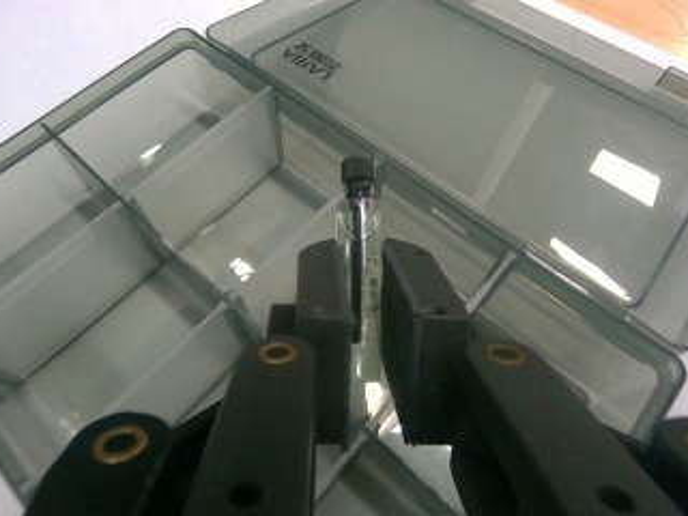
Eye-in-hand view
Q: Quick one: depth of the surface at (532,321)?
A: Around 6.5 inches.
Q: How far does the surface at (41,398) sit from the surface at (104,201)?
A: About 3.0 inches, straight-line.
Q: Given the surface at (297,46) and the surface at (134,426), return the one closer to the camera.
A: The surface at (134,426), by the look of it.
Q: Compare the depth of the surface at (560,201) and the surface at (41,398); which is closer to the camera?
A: The surface at (41,398), I think.
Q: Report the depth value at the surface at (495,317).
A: Maybe 6.5 inches.
